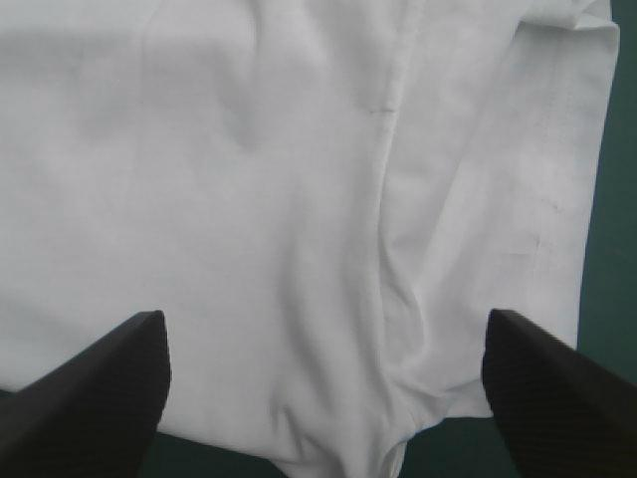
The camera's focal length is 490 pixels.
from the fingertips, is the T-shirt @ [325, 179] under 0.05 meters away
nope

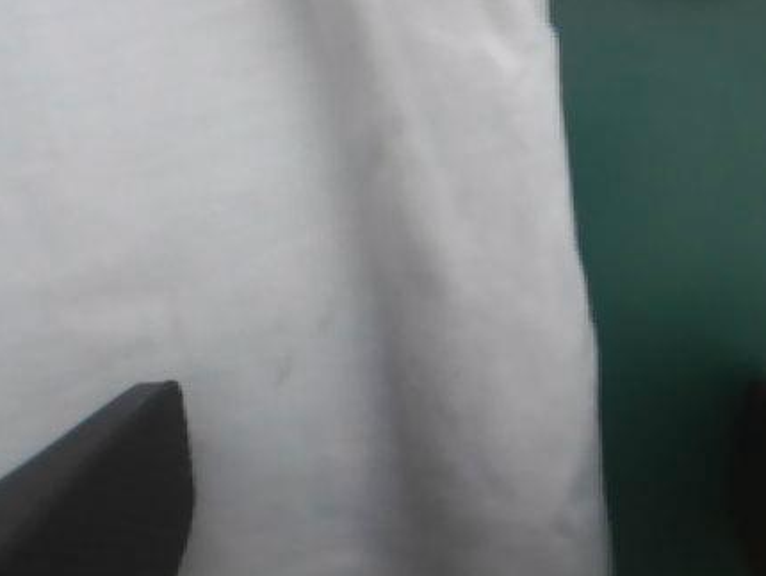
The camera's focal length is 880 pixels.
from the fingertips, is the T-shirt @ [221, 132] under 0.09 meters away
yep

